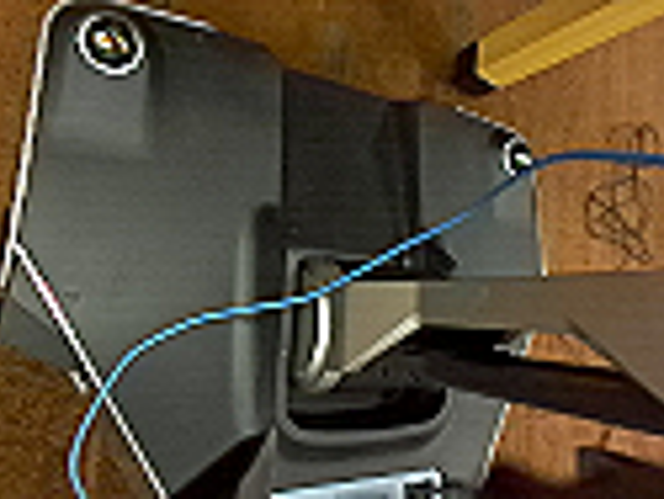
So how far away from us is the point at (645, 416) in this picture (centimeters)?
Roughly 21.1 cm.

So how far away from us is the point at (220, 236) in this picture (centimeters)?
Roughly 46.4 cm.

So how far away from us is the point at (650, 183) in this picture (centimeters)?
Roughly 143.1 cm.

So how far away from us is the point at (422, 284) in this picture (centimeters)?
Roughly 34.0 cm.

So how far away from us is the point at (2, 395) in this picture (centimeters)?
Roughly 63.6 cm.

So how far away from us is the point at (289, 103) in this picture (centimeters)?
Roughly 57.9 cm.

